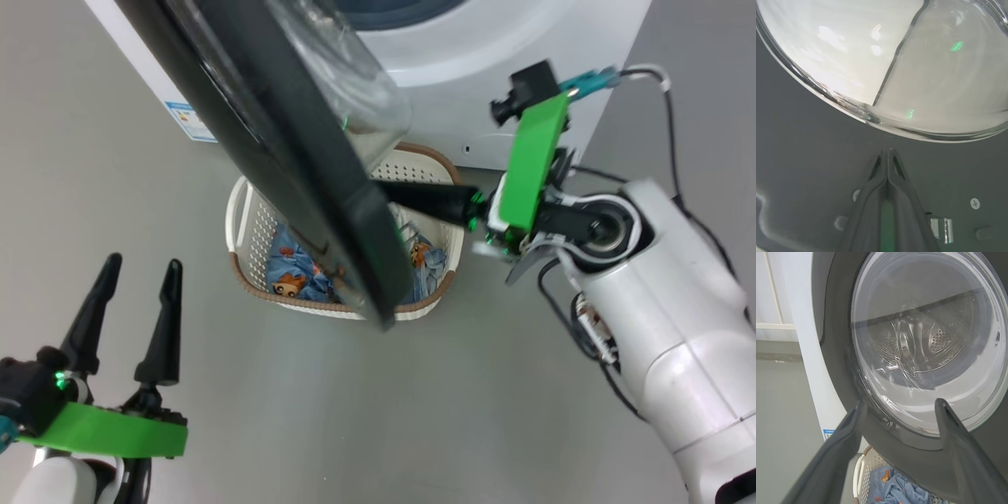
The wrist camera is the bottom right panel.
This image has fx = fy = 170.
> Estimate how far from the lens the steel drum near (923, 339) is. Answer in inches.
17.2 in
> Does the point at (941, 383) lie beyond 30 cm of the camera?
yes
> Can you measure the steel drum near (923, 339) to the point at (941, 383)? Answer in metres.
0.135 m
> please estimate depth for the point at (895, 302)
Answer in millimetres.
387 mm
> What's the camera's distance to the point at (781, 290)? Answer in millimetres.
1162 mm
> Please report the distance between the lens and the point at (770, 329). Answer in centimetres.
137.1 cm
